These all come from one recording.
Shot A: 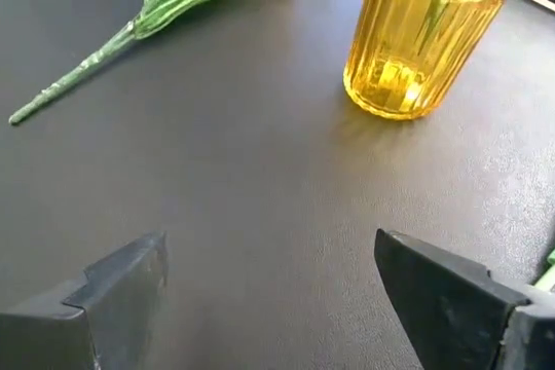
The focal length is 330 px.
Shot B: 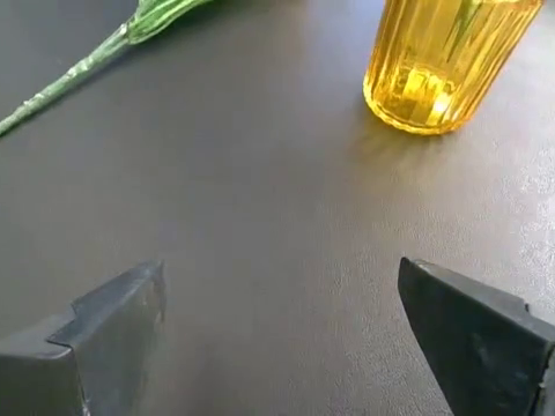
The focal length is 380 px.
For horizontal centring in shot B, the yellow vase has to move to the left.
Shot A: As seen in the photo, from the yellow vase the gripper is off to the left.
